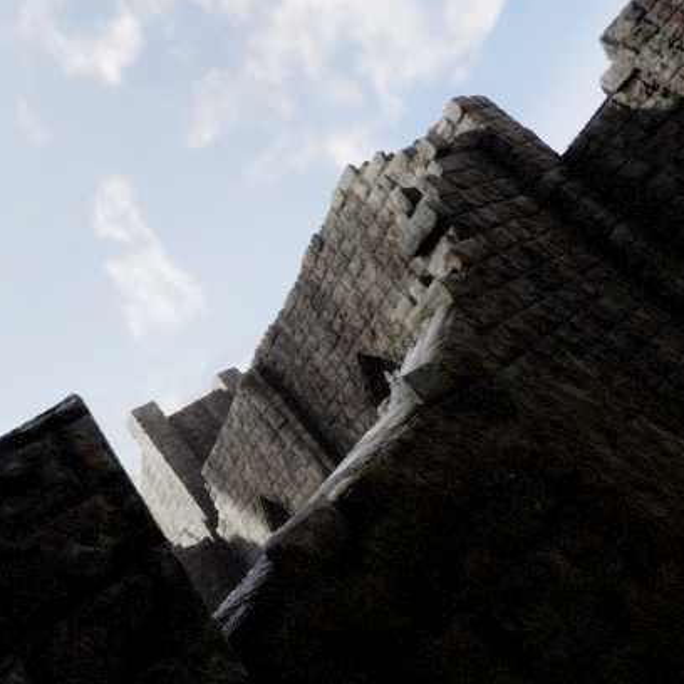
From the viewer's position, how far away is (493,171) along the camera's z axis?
9.12m

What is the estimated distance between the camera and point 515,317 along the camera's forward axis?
6.58 meters

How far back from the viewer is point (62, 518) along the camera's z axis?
273 centimetres

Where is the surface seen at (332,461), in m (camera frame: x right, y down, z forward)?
(-0.29, 3.38, 15.53)

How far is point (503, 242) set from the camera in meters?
7.71

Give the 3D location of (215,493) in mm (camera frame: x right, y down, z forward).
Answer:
(-5131, 6083, 21793)

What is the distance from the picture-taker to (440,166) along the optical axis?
8.47 metres

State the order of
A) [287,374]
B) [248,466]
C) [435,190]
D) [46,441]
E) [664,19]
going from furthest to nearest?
1. [248,466]
2. [287,374]
3. [664,19]
4. [435,190]
5. [46,441]

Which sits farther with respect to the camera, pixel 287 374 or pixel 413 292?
pixel 287 374

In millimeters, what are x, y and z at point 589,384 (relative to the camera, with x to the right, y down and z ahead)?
(2742, 460, 6205)

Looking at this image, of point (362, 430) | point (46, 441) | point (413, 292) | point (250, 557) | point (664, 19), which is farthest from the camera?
point (250, 557)

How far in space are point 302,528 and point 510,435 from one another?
2422 millimetres

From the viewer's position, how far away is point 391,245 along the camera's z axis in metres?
12.0

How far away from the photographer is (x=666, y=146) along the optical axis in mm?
9115

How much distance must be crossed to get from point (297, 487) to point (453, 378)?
13237 millimetres

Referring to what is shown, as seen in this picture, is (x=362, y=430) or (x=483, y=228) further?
(x=362, y=430)

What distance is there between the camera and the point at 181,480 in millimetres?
23926

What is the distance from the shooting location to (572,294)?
754 centimetres

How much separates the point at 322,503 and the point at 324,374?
1117 cm

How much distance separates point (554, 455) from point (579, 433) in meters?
0.57

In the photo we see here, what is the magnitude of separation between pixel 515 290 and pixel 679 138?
186 inches

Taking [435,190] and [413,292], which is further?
[435,190]

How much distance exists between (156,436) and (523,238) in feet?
68.9
